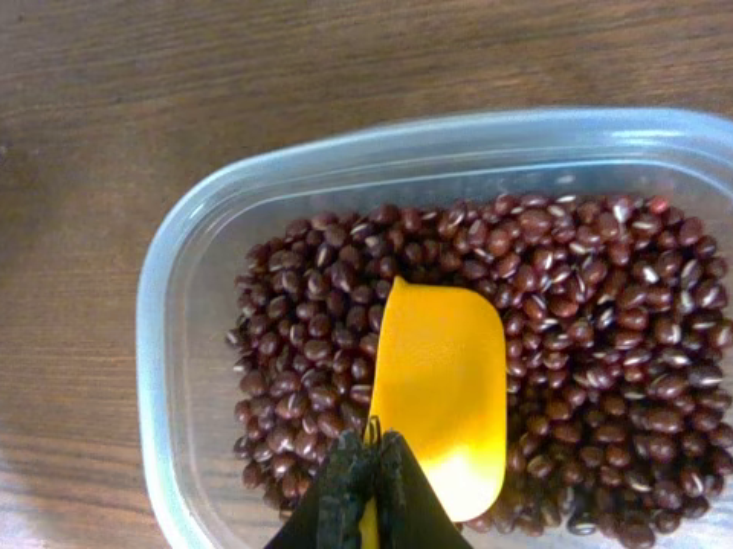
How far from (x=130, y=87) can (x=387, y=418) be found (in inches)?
7.61

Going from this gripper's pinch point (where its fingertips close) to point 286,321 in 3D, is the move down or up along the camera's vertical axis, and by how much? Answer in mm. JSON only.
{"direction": "up", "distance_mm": 21}

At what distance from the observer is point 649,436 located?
127 millimetres

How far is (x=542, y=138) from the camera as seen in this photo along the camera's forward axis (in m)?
0.11

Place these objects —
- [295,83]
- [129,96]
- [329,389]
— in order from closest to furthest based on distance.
[329,389] < [295,83] < [129,96]

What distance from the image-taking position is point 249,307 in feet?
0.50

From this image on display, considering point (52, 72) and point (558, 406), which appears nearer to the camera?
point (558, 406)

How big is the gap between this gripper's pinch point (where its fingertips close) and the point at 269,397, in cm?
6.4

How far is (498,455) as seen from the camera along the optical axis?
117 millimetres

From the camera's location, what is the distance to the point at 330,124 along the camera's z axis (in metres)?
0.20

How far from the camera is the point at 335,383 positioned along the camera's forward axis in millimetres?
143

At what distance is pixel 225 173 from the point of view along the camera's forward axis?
12.4 centimetres

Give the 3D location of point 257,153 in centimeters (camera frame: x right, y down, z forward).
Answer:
(-4.5, -5.0, 20.5)

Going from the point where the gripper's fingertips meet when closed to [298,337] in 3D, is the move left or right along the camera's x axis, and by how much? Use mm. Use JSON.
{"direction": "left", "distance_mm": 21}

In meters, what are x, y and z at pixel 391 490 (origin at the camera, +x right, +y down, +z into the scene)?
(0.004, 0.030, 0.069)

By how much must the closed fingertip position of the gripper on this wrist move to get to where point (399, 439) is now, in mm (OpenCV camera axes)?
(4, -6, -8)

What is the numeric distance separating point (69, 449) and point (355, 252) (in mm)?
177

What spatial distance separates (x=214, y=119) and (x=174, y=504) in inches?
5.92

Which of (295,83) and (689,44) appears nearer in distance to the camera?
(689,44)

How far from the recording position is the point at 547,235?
134mm

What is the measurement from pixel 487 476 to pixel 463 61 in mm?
145

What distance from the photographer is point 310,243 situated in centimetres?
14.8

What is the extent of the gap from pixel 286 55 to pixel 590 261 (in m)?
0.14

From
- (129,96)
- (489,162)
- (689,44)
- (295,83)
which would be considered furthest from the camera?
(129,96)

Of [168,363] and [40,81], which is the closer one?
[168,363]

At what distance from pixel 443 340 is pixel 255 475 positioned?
7.2 centimetres

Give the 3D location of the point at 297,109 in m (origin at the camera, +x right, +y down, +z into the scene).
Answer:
(-0.028, -0.067, 0.201)
